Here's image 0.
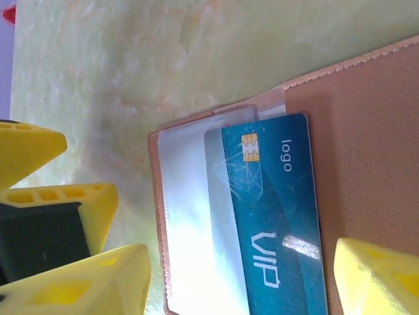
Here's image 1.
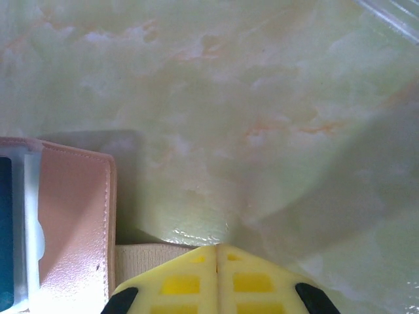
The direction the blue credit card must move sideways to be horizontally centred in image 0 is left.
